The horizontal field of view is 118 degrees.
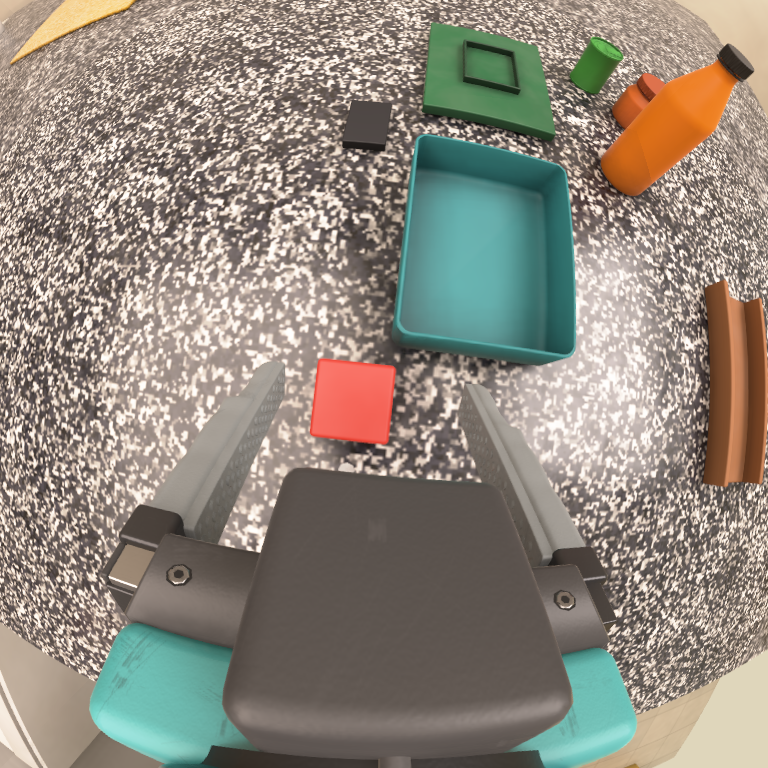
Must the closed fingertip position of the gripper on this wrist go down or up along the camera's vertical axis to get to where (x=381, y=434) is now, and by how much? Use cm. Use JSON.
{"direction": "down", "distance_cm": 2.9}

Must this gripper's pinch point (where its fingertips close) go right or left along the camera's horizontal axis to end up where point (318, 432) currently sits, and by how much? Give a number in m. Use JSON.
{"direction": "left", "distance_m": 0.036}

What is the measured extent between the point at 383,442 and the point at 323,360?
0.06 metres

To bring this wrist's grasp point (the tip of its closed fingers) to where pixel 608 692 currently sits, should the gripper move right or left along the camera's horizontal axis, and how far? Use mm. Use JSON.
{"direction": "right", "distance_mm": 39}

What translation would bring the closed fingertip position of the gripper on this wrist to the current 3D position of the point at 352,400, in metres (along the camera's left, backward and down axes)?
(0.015, -0.063, 0.008)

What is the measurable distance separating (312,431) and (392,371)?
0.06m

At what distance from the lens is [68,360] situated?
0.27 metres

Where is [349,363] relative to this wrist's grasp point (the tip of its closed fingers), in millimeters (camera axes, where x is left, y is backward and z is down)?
(17, -65, -15)

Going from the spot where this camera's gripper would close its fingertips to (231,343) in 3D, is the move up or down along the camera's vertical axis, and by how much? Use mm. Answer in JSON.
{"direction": "up", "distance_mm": 35}

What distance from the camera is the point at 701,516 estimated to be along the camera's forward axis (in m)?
0.29

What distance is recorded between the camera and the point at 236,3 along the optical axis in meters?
0.32

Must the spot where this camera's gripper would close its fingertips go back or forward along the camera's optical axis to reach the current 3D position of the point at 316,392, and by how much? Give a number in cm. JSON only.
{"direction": "forward", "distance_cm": 6.2}

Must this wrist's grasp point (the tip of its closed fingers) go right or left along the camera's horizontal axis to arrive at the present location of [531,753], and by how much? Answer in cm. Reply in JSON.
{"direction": "right", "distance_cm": 2.3}

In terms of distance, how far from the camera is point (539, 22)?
13.28 inches

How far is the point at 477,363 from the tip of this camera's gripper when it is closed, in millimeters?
144

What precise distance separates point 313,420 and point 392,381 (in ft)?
0.18

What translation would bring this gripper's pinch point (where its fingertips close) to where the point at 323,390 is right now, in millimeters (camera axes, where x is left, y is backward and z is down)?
(33, -62, 2)

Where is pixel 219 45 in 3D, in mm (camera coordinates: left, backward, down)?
(214, -310, -439)

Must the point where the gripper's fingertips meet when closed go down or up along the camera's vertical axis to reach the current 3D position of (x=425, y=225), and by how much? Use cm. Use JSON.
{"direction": "up", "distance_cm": 13.5}

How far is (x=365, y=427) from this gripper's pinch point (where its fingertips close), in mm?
67
